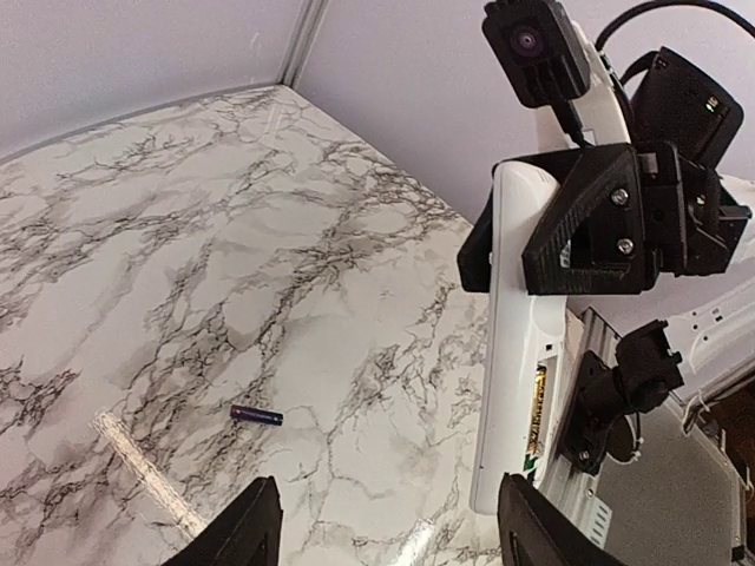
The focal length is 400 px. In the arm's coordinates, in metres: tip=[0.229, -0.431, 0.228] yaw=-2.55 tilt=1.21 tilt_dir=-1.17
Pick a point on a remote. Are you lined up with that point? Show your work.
Remote: at (519, 354)
Where the gripper would land, going straight down: (261, 550)
Error right in the image ≈ 0.040 m
Error up in the image ≈ 0.045 m
Image right, in the arm's axes = (cos(yaw), sin(yaw)) = (cos(-2.55), sin(-2.55)) = (-0.830, -0.558)
Image up, in the arm's axes = (-sin(yaw), cos(yaw)) = (0.558, -0.830)
Move = error right · image right + error up · image up = 0.040 · (-0.830, -0.558) + 0.045 · (0.558, -0.830) = (-0.008, -0.060) m
Goal = tip + move = (0.229, -0.431) + (-0.008, -0.060) = (0.221, -0.491) m
Length of the move = √((-0.008)² + (-0.060)²) = 0.061 m
Lined up (within 0.02 m)? 0.061 ≥ 0.02, so no
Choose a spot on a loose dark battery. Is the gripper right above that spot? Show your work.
Loose dark battery: at (256, 415)
Where the gripper would land, going straight down: (261, 550)
Error right in the image ≈ -0.018 m
Error up in the image ≈ 0.105 m
Image right, in the arm's axes = (cos(yaw), sin(yaw)) = (cos(-2.55), sin(-2.55)) = (-0.830, -0.558)
Image up, in the arm's axes = (-sin(yaw), cos(yaw)) = (0.558, -0.830)
Move = error right · image right + error up · image up = -0.018 · (-0.830, -0.558) + 0.105 · (0.558, -0.830) = (0.074, -0.077) m
Goal = tip + move = (0.229, -0.431) + (0.074, -0.077) = (0.303, -0.508) m
Length of the move = √(0.074² + (-0.077)²) = 0.107 m
Lined up (within 0.02 m)? 0.107 ≥ 0.02, so no
